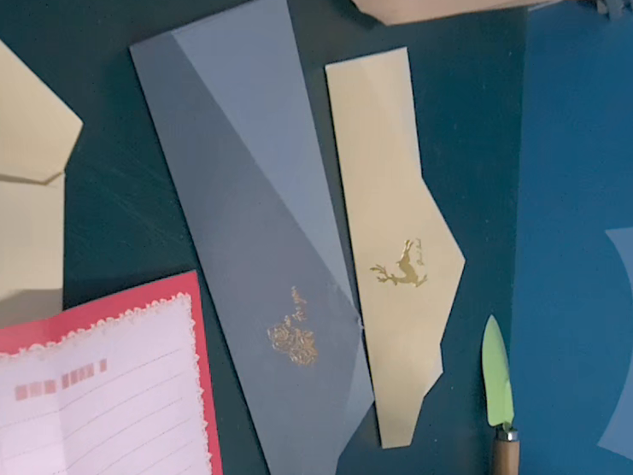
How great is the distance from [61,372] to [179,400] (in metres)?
0.06

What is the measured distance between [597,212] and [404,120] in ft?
1.15

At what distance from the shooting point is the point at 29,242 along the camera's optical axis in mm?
156

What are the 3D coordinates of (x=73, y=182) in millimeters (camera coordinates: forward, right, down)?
(171, -76, -16)

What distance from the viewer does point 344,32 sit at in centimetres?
33.5

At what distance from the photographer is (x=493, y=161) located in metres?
0.59

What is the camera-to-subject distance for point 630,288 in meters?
0.64

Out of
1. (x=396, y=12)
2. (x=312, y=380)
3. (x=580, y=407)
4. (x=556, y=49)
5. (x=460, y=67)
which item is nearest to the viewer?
(x=312, y=380)

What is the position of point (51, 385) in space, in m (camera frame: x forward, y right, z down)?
(0.159, -0.080, 0.042)

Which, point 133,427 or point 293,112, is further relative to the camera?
point 293,112

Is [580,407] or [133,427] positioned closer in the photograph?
[133,427]

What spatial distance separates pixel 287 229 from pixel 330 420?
83mm

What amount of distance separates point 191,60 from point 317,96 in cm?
9.7

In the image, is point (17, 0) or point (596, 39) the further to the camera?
point (596, 39)

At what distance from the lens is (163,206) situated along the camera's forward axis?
20.8cm

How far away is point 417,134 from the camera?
0.42 m

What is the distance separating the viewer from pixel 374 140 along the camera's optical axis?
336 millimetres

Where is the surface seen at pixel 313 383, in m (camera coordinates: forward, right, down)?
(0.235, -0.003, 0.057)

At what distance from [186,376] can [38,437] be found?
0.226ft

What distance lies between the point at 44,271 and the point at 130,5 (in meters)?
0.09

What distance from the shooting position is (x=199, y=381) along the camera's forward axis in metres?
0.22

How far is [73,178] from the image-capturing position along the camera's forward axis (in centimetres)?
17.2

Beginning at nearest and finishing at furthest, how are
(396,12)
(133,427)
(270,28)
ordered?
(133,427), (270,28), (396,12)
